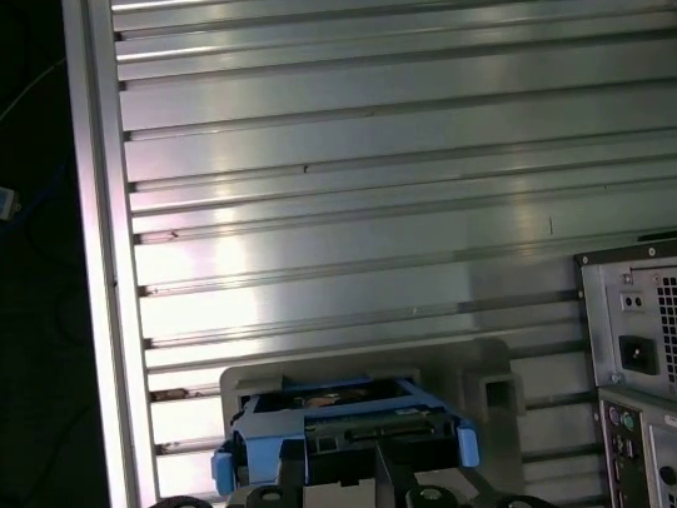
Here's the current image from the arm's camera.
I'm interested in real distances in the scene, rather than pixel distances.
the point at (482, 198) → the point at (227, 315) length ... 8.5 in
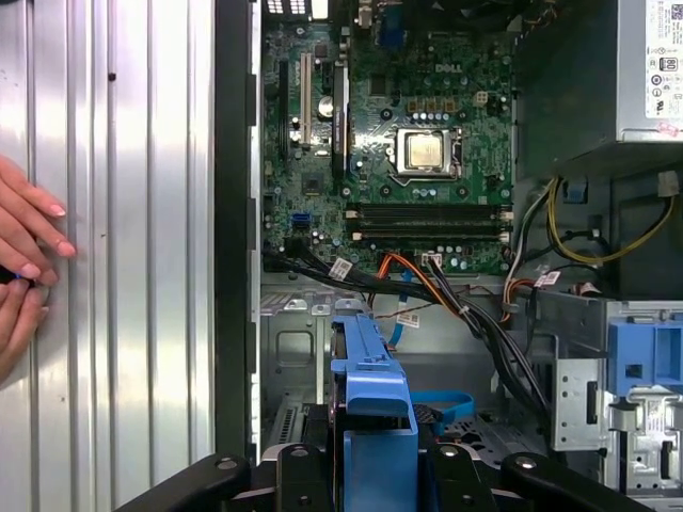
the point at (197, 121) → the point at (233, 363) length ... 11.1 in
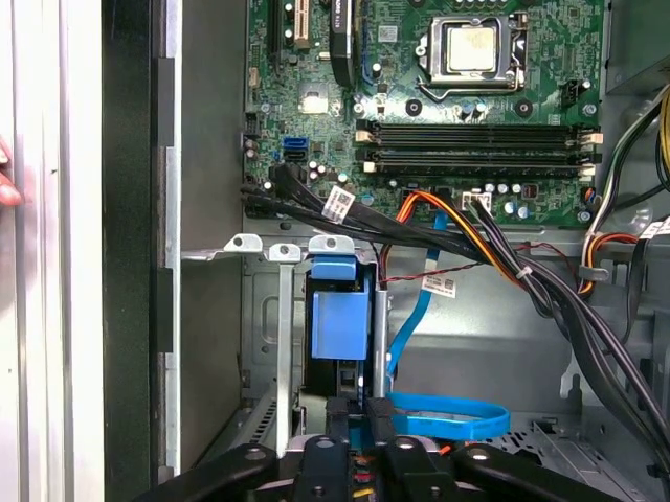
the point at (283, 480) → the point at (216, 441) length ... 6.6 in
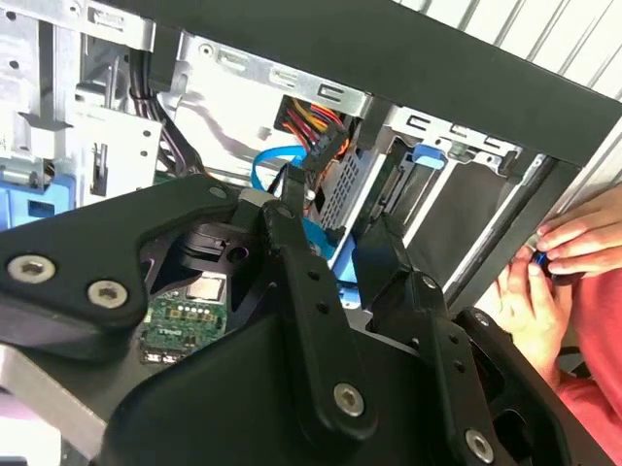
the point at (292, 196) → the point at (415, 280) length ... 2.0 in
